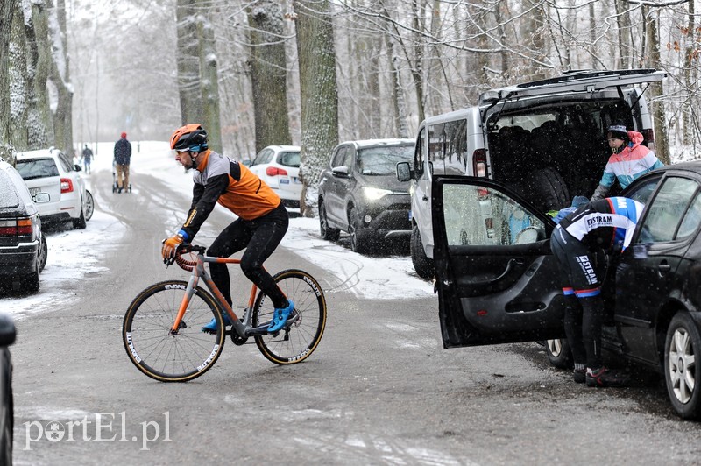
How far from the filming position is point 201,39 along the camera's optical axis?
39094mm

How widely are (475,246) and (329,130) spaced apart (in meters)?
15.4

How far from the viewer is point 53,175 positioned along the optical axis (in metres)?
19.8

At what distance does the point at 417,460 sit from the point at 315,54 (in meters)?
17.6

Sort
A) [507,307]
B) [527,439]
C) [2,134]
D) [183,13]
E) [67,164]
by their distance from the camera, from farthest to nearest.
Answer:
1. [183,13]
2. [67,164]
3. [2,134]
4. [507,307]
5. [527,439]

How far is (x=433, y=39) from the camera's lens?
18.0 meters

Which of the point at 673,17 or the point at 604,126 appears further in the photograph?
the point at 673,17

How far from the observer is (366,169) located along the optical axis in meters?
16.2

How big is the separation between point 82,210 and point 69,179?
1.08 m

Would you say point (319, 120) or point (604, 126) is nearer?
point (604, 126)

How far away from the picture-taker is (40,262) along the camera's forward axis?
13.9m

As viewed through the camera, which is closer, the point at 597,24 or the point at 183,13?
the point at 597,24

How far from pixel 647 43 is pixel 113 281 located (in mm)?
10991

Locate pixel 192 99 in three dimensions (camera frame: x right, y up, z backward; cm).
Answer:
(-738, 623, -4519)

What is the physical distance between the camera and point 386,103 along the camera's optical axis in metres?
47.2

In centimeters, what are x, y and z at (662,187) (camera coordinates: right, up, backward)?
(210, 31, -653)

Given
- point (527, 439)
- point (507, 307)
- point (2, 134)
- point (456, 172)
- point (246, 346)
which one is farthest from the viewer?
point (2, 134)

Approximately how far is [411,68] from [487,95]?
1539 cm

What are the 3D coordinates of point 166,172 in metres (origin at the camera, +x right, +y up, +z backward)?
(-10.24, 3.40, -54.03)

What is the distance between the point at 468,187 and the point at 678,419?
2.26m

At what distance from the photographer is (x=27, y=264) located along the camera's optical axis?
38.3ft

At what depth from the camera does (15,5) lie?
1655cm

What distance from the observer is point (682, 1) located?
39.4 ft
